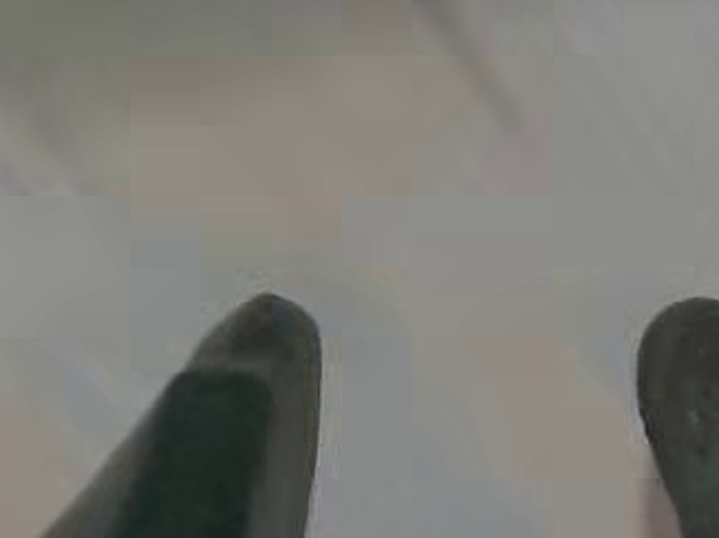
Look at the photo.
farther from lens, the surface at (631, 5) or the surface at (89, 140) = surface at (89, 140)
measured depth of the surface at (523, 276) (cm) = 10.9
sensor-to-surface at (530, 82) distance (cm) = 9.8
